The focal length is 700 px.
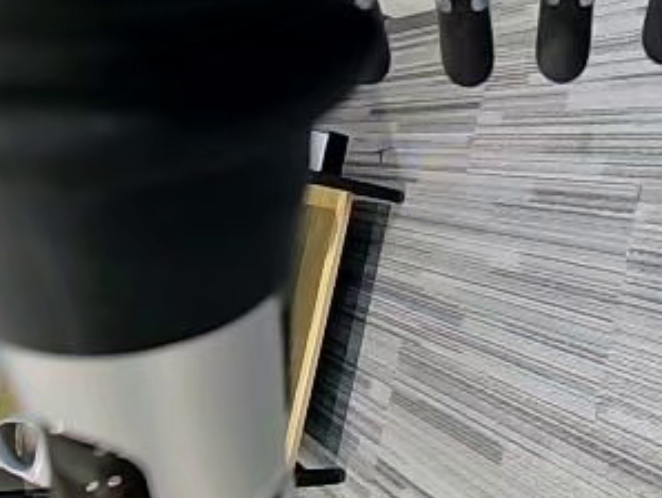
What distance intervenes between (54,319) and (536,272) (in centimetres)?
96.8

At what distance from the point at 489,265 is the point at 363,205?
17.56 inches

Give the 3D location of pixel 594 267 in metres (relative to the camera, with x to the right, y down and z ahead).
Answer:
(0.341, 0.027, 0.877)

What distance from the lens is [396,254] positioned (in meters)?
1.30

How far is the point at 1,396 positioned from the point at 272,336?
4.485 ft

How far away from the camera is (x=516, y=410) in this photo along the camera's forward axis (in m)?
0.96

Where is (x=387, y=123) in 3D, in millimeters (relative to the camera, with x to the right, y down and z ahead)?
(114, -255, 1416)

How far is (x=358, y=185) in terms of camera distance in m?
1.30

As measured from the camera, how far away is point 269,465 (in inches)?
2.74

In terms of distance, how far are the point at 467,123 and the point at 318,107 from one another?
1.16m

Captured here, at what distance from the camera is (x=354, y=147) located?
153.2 centimetres

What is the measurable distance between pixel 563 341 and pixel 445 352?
0.837 feet

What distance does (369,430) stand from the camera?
127.9 centimetres

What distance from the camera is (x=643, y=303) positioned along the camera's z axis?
0.80 m

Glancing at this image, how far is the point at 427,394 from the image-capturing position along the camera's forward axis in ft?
3.77

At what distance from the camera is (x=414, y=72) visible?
1.36 meters

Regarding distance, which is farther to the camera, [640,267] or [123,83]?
[640,267]

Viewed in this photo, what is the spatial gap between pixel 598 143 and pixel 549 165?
9.0cm

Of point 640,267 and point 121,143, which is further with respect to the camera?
point 640,267

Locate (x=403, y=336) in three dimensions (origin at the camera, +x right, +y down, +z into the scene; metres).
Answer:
(0.128, 0.157, 1.239)
